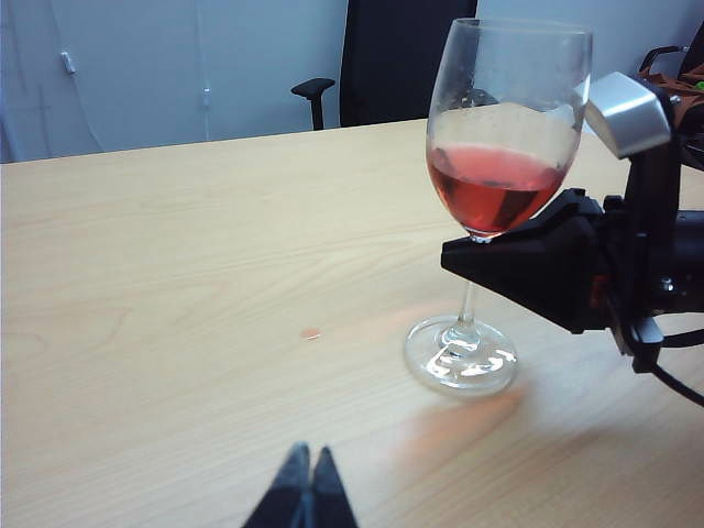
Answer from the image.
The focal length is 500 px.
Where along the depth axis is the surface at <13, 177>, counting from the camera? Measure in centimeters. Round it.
Approximately 59 cm.
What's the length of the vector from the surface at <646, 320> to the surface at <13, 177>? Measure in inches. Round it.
Looks like 26 in.
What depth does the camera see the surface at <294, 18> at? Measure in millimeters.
It's 2028 mm away.
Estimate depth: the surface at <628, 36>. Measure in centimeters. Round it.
253 cm or so.
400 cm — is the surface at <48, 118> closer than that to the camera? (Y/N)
Y
